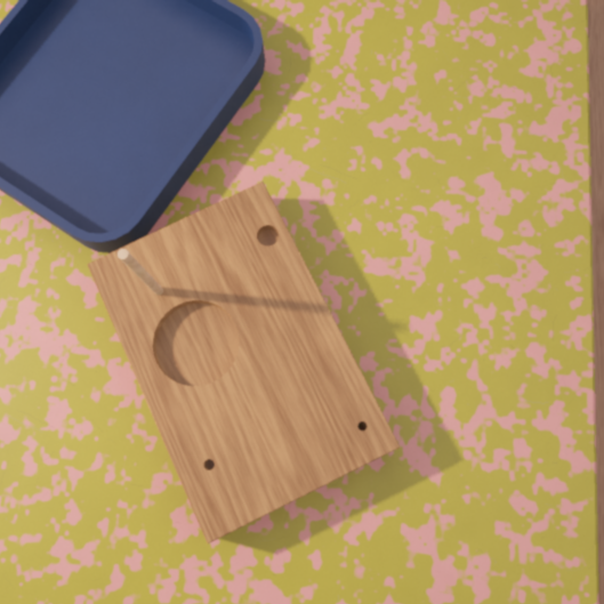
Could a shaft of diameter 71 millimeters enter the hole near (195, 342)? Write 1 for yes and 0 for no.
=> 0
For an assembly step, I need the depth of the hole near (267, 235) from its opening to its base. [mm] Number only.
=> 7
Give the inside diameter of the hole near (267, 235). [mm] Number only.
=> 12
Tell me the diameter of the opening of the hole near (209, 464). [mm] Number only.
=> 5
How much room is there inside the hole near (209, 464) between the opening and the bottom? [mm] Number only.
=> 8
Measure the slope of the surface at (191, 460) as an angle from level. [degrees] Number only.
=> 0
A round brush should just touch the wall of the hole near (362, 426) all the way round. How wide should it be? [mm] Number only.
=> 5
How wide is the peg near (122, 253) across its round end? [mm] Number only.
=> 5
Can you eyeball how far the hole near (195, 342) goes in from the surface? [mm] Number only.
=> 7
